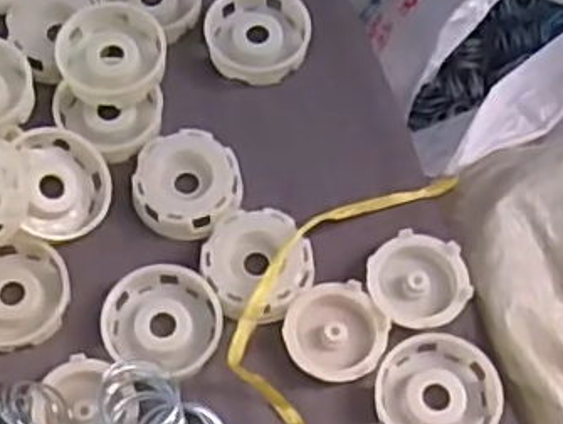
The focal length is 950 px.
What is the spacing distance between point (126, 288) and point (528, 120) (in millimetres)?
363

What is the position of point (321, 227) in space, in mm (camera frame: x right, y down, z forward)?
(21, 9, 508)

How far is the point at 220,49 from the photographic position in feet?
1.848

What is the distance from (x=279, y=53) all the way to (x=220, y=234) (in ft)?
0.411

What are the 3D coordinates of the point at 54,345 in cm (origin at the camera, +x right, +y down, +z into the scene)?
(-11.9, 7.0, 48.9)

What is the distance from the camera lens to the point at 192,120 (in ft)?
1.776

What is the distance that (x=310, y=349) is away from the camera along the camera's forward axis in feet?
1.604

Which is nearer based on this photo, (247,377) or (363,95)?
(247,377)

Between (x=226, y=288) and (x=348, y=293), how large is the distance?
64mm

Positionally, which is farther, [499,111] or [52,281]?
[499,111]

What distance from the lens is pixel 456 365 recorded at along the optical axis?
19.21 inches

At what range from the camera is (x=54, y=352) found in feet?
1.601

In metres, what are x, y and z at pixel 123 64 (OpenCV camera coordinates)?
(-0.089, -0.083, 0.536)

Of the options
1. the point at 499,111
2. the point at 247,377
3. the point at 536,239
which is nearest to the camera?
the point at 247,377

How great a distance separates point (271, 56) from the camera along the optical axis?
56.4cm

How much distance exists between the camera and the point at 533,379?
47.8 centimetres

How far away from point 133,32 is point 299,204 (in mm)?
140

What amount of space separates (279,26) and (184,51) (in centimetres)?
5.9

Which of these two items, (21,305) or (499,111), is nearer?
(21,305)

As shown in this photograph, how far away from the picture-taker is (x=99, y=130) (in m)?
0.545

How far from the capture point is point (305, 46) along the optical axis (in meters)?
0.565

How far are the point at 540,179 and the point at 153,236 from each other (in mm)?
216

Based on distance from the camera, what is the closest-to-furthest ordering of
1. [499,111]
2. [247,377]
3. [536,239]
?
[247,377], [536,239], [499,111]
